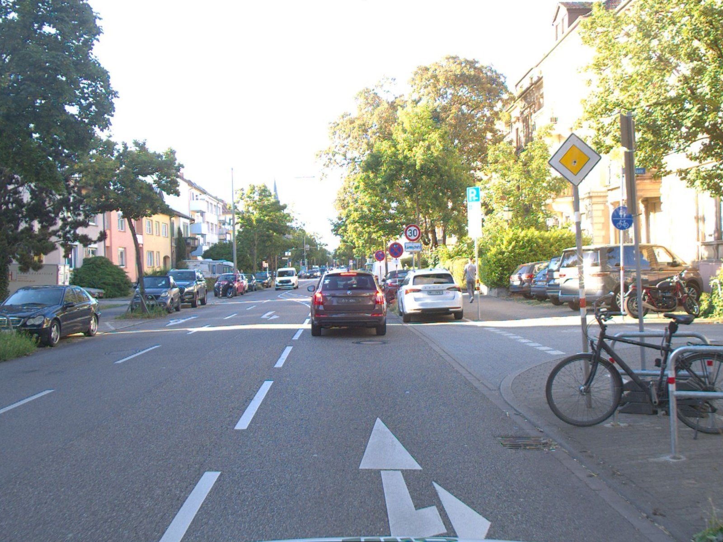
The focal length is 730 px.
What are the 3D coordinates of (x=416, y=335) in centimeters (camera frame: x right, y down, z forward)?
(125, 139, 1643)

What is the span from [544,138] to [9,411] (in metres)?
37.4

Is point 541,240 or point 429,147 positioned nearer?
point 429,147

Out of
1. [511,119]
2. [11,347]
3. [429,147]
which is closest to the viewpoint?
[11,347]

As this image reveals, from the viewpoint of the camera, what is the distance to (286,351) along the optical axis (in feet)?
44.6

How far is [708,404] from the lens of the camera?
21.4ft

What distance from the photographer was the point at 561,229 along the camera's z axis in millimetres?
37894

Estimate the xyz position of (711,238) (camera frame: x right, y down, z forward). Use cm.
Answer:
(1244, -111, 2593)

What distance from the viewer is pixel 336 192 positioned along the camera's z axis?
1952 inches

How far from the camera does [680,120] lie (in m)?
18.6

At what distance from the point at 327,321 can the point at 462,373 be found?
5439 mm

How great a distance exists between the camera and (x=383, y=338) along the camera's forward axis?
15.9 metres

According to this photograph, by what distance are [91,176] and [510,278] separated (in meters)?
17.9

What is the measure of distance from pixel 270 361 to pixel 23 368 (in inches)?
188

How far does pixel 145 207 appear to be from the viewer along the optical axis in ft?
98.9

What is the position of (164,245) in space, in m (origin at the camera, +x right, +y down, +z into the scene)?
(-20.93, -2.57, 77.65)

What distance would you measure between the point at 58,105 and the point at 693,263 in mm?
18738

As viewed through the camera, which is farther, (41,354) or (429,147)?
(429,147)

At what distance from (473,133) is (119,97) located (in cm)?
4255

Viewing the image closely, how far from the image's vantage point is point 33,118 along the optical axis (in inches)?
584

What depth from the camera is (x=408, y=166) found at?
80.8ft

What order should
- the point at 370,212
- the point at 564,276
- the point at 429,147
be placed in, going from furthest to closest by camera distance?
1. the point at 370,212
2. the point at 429,147
3. the point at 564,276

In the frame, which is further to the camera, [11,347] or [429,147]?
[429,147]
